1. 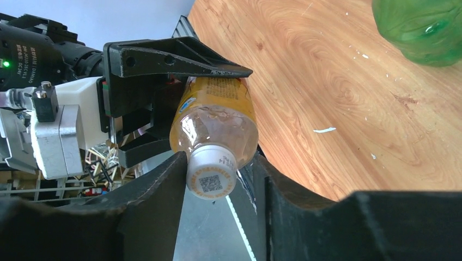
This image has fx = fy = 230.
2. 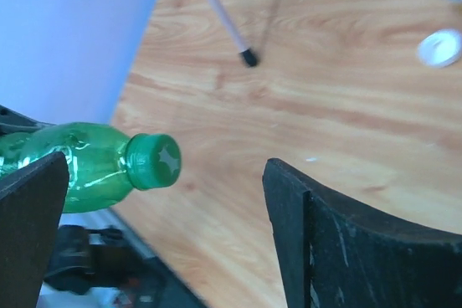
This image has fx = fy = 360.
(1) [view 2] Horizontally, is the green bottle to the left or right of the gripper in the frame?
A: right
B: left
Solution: B
